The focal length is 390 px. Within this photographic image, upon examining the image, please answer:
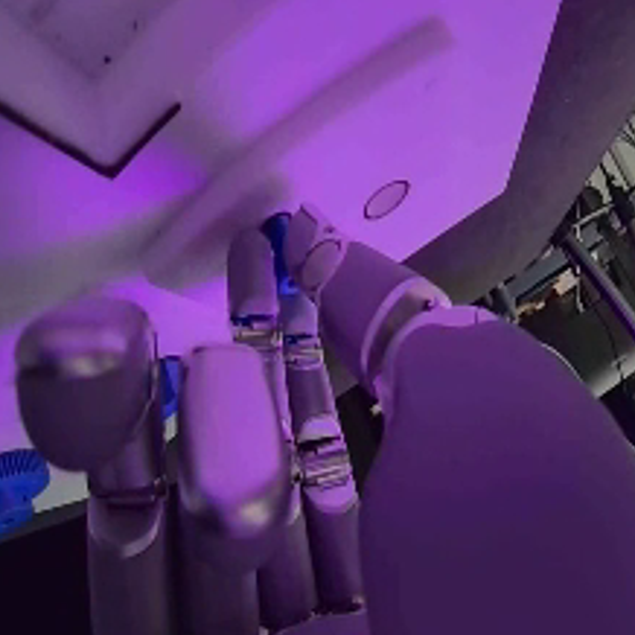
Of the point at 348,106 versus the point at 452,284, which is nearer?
the point at 348,106

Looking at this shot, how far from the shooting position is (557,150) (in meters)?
0.24

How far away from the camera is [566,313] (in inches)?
51.37

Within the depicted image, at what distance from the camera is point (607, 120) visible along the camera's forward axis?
226mm

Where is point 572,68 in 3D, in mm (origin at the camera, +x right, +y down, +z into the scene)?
(120, -104, 155)

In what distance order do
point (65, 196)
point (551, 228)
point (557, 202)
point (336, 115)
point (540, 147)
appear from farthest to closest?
point (551, 228)
point (557, 202)
point (540, 147)
point (336, 115)
point (65, 196)

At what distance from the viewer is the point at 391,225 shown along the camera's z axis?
0.642ft

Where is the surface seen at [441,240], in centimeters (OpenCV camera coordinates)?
(8.8, -4.6, 27.4)

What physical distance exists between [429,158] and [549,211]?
0.952 feet

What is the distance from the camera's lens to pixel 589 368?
1202 millimetres

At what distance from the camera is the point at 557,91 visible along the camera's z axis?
0.554ft

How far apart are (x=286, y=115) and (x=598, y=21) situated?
144 millimetres

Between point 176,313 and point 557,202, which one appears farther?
point 557,202

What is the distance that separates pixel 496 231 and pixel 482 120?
19.8cm

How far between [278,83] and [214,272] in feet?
0.22

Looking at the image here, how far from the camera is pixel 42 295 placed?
0.11 meters

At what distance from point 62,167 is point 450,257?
0.30m

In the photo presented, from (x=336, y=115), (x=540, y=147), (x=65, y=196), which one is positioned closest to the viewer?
(x=65, y=196)

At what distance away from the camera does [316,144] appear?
11.5 cm

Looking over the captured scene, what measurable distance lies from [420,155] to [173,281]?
0.340ft

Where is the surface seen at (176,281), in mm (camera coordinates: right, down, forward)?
(-51, -11, 139)

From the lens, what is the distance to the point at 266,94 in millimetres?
96

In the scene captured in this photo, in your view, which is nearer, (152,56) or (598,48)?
(152,56)
